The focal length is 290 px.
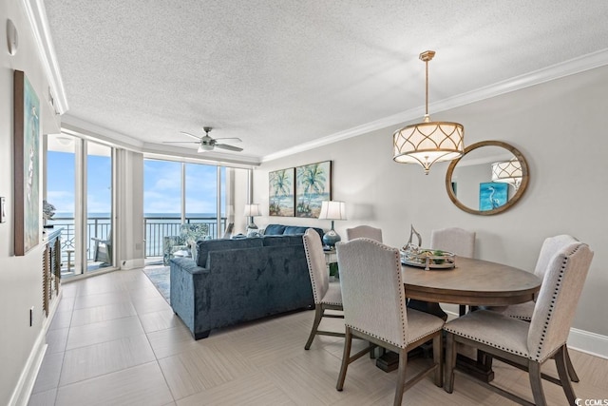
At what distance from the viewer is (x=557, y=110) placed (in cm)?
264

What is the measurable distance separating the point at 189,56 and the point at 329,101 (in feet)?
5.29

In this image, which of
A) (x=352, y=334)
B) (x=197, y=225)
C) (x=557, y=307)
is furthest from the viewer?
(x=197, y=225)

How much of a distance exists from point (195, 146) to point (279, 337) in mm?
4507

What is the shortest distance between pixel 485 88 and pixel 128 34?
11.1ft

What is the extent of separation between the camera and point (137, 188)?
574cm

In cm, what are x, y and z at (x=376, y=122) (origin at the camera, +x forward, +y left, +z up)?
(416, -106, 118)

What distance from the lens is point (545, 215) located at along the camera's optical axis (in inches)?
106

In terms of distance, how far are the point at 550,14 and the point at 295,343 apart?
3.16 meters

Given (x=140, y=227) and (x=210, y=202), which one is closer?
(x=140, y=227)

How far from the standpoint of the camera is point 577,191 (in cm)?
252

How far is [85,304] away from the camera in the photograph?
3.54 metres

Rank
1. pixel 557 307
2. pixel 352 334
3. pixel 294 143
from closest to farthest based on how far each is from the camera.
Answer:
pixel 557 307, pixel 352 334, pixel 294 143

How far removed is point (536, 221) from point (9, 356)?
4.03m

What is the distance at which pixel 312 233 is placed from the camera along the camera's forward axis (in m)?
2.53

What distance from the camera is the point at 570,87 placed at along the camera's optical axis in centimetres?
258

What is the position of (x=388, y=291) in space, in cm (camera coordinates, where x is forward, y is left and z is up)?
(172, -50, -53)

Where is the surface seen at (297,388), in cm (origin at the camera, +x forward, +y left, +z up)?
(198, 4, -128)

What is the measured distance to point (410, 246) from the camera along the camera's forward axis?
8.27 feet

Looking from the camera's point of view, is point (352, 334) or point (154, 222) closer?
point (352, 334)

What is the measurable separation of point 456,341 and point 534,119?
2290mm

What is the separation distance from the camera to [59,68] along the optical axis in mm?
2674
